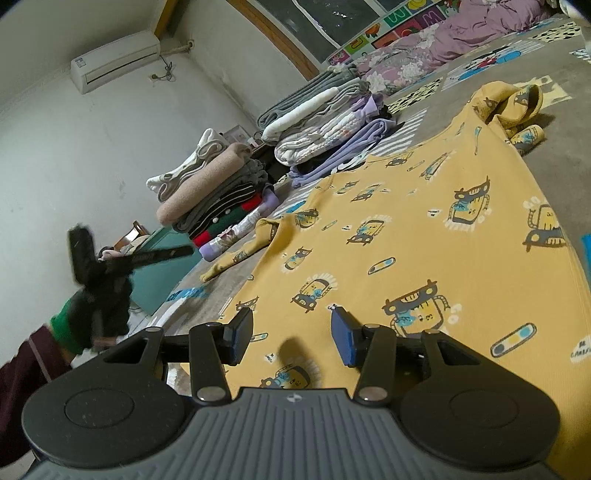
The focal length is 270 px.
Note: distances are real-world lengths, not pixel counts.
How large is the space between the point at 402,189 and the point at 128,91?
2340 mm

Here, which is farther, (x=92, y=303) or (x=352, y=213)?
(x=92, y=303)

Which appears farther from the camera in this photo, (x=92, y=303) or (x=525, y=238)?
(x=92, y=303)

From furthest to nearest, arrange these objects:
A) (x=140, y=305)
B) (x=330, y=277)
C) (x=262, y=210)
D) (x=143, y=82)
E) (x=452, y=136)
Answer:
(x=143, y=82), (x=140, y=305), (x=262, y=210), (x=452, y=136), (x=330, y=277)

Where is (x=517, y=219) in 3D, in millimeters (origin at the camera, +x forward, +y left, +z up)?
(96, -105, 14)

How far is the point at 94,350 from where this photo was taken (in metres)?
0.294

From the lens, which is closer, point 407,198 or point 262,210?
point 407,198

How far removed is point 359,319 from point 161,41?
2.887 metres

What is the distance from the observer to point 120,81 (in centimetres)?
161.1

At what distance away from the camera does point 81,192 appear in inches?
54.30

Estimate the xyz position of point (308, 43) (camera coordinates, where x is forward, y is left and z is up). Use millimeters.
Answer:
(1526, -108, 1441)

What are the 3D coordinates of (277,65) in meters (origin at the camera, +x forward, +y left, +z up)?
(1.759, 0.113, 1.397)

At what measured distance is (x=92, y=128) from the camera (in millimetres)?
1457

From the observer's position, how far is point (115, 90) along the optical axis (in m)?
1.580

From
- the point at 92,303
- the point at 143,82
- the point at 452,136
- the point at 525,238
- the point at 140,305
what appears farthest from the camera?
the point at 143,82

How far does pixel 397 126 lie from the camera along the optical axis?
1.460ft

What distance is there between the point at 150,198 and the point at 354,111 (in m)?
1.615

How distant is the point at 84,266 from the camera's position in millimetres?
291

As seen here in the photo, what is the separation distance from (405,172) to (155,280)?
50.09 inches

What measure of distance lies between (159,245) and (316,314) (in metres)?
1.251

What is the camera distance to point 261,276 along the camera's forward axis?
11.22 inches

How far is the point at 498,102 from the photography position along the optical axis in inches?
6.13

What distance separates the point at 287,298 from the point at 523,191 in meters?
0.178
